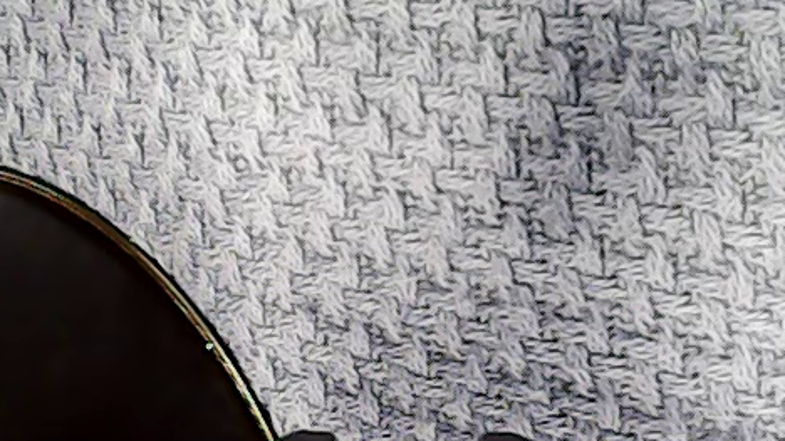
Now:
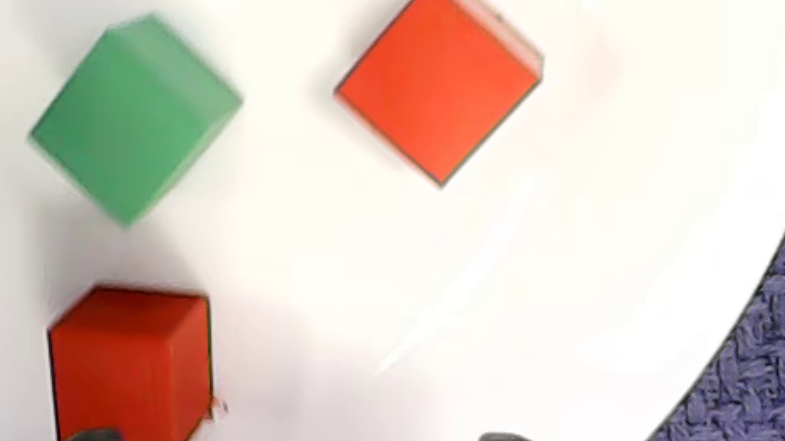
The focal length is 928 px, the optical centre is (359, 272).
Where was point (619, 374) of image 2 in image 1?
out of view
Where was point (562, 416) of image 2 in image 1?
out of view
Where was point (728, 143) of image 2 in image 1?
out of view
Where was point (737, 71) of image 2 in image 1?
out of view
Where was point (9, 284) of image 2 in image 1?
out of view
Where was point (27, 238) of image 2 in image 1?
out of view
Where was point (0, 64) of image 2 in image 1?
out of view
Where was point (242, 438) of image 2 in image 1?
out of view
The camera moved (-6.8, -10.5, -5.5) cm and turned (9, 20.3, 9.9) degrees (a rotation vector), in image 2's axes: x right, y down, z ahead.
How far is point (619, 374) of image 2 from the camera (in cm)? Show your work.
Same point in image 1: out of view, so can't triangulate
Depth ≈ 14.4 cm
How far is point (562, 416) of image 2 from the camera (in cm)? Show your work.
Same point in image 1: out of view, so can't triangulate
Depth ≈ 14.7 cm
